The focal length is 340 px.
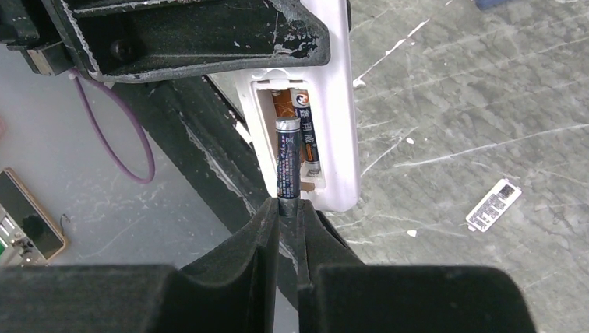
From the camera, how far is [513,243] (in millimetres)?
346

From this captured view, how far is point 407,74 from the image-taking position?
1.085ft

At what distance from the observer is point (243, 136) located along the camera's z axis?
1.355ft

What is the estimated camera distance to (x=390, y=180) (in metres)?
0.369

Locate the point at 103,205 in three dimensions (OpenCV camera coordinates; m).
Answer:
(-0.299, 0.061, 0.533)

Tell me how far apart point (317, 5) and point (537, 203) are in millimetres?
333

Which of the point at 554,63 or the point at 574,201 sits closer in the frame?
the point at 554,63

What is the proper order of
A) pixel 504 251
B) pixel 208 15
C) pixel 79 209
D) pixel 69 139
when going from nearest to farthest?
pixel 208 15 → pixel 504 251 → pixel 69 139 → pixel 79 209

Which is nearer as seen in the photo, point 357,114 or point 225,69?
point 225,69

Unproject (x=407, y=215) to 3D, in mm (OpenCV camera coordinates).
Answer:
(125, 54, 375)

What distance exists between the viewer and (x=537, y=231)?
33.4 centimetres

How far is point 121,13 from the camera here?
114 millimetres

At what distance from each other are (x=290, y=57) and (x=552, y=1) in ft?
0.962

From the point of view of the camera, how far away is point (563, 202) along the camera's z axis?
0.319 m

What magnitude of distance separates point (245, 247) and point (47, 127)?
1.882ft

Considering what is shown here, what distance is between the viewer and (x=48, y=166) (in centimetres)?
54.8

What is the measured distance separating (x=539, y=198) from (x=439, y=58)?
16.9 centimetres

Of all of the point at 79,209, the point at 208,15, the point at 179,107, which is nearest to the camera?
the point at 208,15

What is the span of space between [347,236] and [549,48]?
0.274 metres

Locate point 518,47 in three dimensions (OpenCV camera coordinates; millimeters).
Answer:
(200, -107, 293)

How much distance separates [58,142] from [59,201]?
10.9 cm

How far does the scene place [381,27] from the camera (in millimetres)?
325

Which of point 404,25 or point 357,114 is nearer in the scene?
point 404,25
